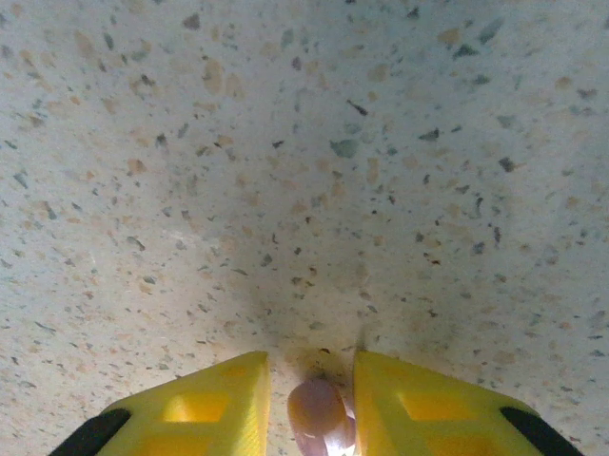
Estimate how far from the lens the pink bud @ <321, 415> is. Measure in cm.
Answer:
around 8.9 cm
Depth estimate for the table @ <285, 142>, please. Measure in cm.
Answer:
around 6.7 cm
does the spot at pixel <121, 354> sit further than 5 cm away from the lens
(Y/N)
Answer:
Y
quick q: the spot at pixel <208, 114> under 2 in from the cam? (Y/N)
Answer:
N
